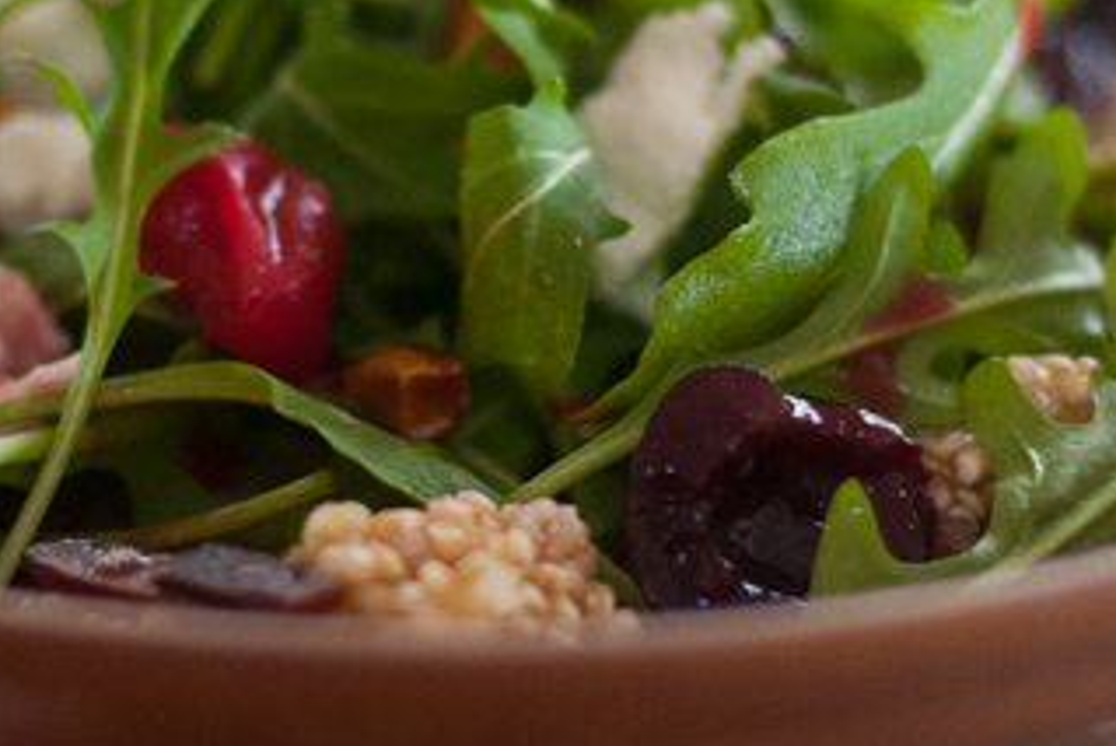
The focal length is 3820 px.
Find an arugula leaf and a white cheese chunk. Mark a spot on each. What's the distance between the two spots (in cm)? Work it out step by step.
Arugula leaf: at (138, 78), depth: about 26.2 cm
White cheese chunk: at (666, 134), depth: about 25.8 cm
Offset in the image plane: about 3.6 cm
Depth offset = 26.2 - 25.8 = 0.4 cm
Straight-line distance = sqrt(offset in the image plane^2 + depth offset^2) = sqrt(3.6^2 + 0.4^2) = 3.6 cm
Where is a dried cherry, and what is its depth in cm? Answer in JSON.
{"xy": [760, 488], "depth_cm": 23.2}
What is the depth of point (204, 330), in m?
0.255
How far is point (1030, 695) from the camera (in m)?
0.209
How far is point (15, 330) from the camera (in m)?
0.261
